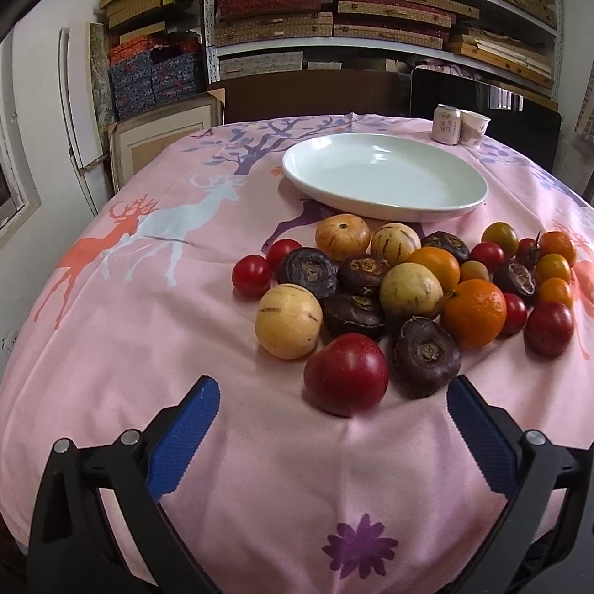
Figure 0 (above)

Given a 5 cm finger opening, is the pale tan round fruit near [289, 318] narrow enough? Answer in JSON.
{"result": true}
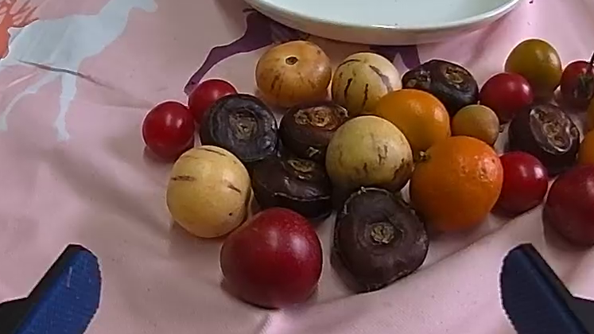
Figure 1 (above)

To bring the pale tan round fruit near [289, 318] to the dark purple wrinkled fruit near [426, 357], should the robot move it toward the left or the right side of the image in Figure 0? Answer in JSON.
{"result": "right"}
